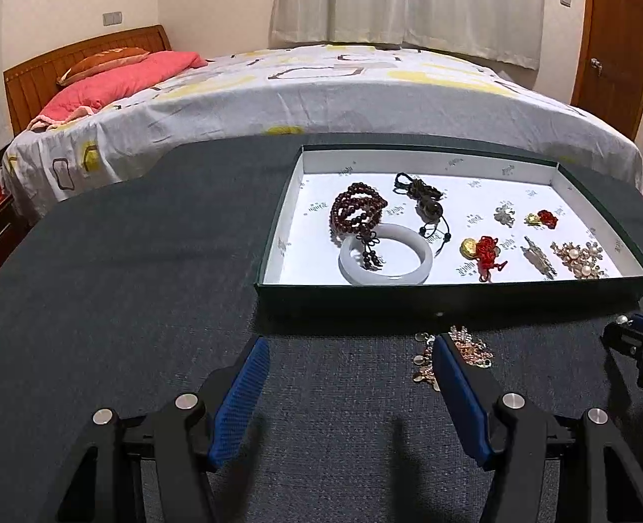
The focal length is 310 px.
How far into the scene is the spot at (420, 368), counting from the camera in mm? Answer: 162
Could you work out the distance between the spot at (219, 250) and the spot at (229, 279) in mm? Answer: 38
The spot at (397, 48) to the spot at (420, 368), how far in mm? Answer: 1882
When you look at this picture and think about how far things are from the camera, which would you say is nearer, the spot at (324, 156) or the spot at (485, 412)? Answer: spot at (485, 412)
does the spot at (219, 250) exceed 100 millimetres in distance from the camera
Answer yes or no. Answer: yes
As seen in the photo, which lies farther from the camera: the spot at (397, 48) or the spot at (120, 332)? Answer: spot at (397, 48)
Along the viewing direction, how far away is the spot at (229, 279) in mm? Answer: 225
